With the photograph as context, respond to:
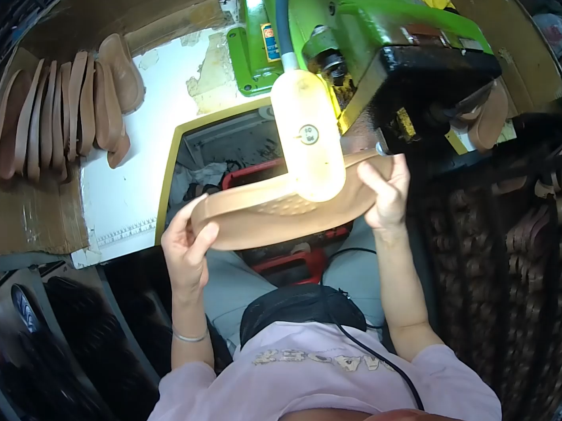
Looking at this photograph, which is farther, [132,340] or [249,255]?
[249,255]

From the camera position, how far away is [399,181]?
29.7cm

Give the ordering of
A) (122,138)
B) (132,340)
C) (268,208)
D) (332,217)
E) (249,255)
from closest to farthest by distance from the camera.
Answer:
(268,208)
(332,217)
(122,138)
(132,340)
(249,255)

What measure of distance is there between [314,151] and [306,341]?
0.310 meters

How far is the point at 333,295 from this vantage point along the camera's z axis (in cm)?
45.3

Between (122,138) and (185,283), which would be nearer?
(185,283)

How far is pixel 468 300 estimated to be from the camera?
78.4 centimetres

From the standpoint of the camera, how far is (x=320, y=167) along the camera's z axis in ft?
0.462

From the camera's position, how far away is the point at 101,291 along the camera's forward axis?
0.492 m

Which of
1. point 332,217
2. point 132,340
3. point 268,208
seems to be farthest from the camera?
point 132,340

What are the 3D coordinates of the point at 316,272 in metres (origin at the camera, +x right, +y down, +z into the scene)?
(0.105, 0.185, 0.703)

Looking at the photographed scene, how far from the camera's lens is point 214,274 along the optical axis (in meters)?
0.565

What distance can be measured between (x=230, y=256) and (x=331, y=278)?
0.255 metres

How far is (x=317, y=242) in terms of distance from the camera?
977mm

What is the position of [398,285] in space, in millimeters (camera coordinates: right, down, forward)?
(186, 121, 343)

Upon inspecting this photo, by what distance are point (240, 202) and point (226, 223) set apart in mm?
41

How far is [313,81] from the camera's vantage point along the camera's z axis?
0.416 feet

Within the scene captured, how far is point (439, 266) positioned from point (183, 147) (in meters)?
1.284

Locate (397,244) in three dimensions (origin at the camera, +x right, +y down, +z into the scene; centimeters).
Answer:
(16.7, 5.0, 32.1)

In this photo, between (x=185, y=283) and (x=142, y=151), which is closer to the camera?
(x=185, y=283)

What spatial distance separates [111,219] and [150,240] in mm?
109

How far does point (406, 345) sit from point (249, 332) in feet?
0.971

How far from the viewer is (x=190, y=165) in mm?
990
